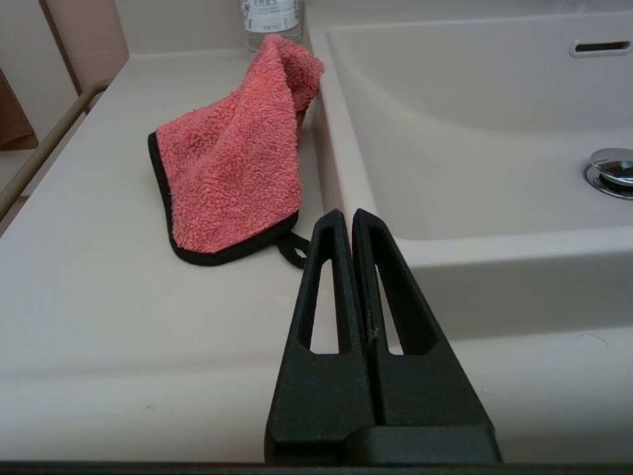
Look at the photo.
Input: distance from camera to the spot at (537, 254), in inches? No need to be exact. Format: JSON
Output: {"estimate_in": 7}
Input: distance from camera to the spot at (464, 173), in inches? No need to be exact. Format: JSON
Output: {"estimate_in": 17}
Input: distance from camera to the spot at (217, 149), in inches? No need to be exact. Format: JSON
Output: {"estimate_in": 10}
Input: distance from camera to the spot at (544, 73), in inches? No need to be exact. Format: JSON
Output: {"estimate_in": 18}
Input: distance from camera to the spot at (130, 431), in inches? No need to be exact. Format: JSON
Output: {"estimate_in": 7}
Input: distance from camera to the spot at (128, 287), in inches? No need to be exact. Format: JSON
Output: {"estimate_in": 10}
